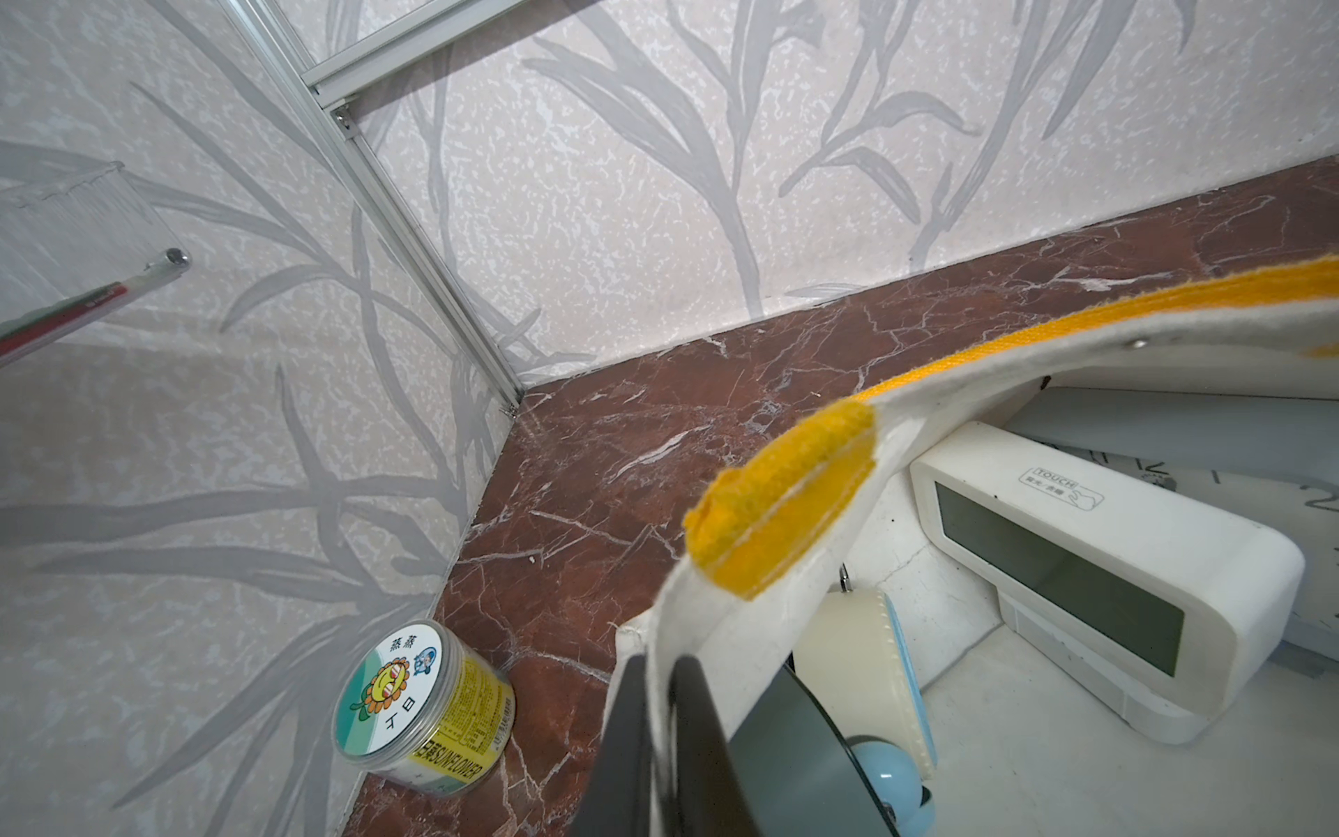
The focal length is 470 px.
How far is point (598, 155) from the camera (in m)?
0.537
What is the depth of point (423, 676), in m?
0.299
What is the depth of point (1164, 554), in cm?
18.3
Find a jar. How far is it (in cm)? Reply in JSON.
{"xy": [425, 711], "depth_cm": 28.5}
